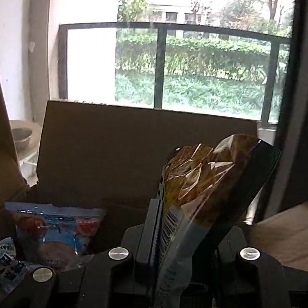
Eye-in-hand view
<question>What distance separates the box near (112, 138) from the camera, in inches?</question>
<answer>11.4 in</answer>
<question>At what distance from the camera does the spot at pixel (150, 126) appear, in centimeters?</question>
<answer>28.4 cm</answer>
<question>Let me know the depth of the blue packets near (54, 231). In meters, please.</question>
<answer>0.255 m</answer>
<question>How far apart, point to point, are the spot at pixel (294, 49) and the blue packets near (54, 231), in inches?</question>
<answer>13.0 in</answer>
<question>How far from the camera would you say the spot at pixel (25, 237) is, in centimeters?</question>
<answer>25.3 cm</answer>
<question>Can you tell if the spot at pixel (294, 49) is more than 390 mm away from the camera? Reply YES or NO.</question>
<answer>NO</answer>
